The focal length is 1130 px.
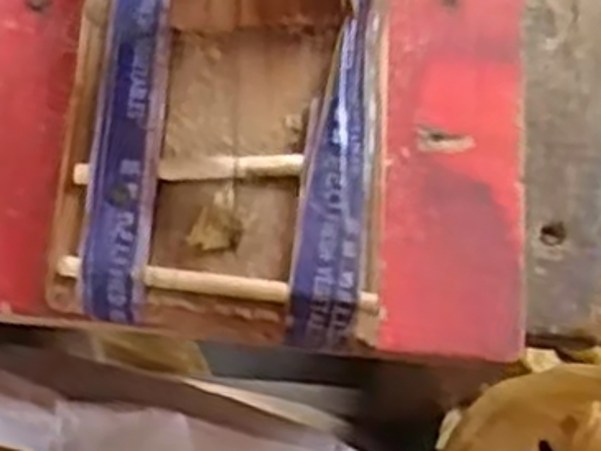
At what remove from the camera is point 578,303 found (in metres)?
0.331

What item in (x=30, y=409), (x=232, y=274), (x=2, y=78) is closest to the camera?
(x=232, y=274)

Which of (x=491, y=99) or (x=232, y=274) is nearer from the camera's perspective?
(x=232, y=274)

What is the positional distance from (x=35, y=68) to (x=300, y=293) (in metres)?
0.109

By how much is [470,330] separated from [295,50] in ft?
0.297

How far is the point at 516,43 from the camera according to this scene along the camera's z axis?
0.341 m

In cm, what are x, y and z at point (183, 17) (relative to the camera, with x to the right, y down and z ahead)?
(-3.2, -5.7, 30.7)

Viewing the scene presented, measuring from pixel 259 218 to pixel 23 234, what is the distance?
0.227 feet

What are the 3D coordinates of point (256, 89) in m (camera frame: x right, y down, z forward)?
(-0.012, -0.038, 0.314)

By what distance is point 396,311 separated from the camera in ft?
1.028

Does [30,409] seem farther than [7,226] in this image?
Yes

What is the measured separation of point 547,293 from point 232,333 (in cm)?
9.1

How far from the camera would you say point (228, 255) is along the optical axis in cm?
29.7

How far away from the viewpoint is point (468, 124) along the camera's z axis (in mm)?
334

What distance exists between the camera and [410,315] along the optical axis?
313mm

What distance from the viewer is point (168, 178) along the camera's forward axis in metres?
0.299

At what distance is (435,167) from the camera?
12.87 inches

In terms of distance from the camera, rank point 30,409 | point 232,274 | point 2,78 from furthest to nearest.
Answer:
point 30,409 > point 2,78 > point 232,274

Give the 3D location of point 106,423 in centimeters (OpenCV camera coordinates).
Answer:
(-6.5, 6.6, 37.8)

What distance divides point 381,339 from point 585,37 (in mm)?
121

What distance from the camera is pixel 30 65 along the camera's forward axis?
0.331 meters

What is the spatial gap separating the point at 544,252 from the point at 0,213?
0.512ft
